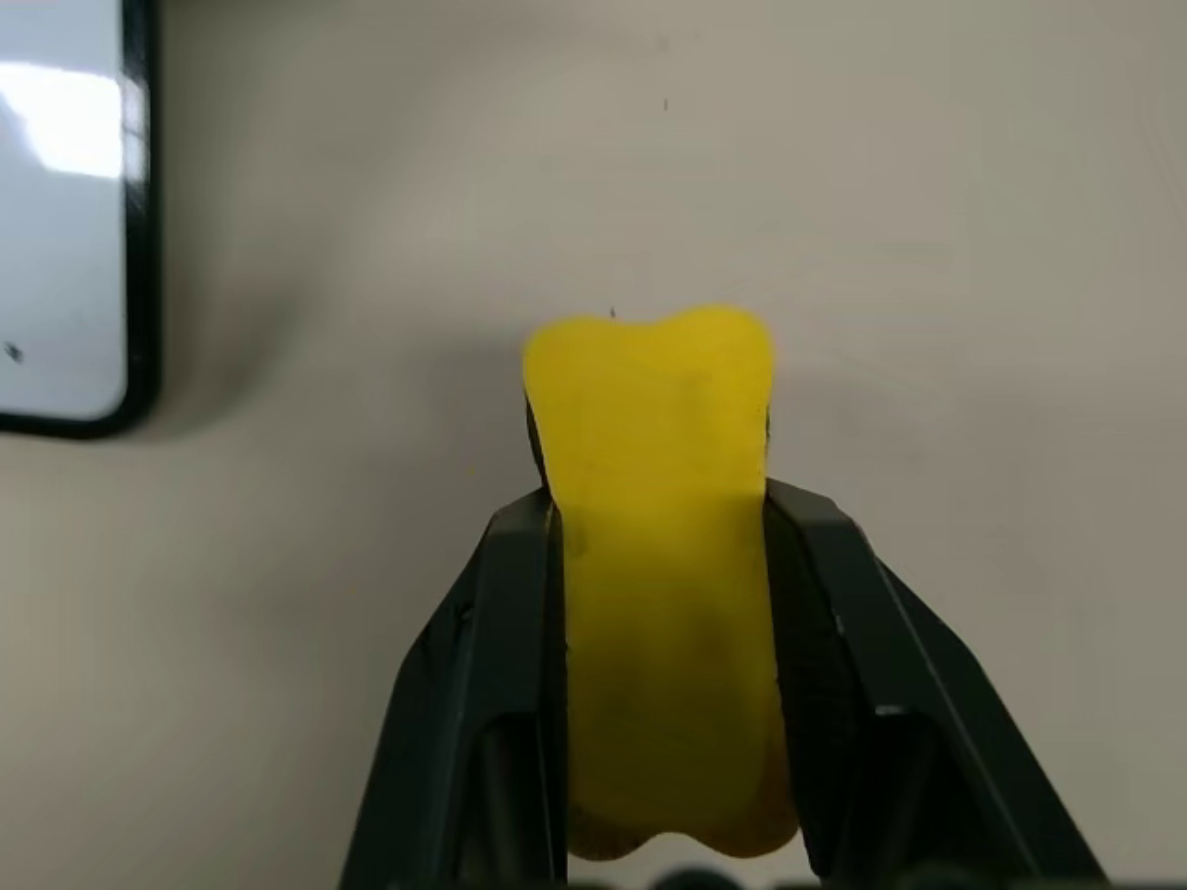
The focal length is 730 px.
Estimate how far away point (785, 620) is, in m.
0.082
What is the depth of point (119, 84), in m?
0.127
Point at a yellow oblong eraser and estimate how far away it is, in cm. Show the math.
Position in the image: (651, 557)
Opposite edges: (646, 324), (670, 831)
Apparent size = √((670 - 646)² + (831 - 324)²) = 508 px
True size ≈ 6.4 cm
Distance = focal length · true size / apparent size = 730 · 6.4 / 508 = 9.2 cm
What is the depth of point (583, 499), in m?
0.092
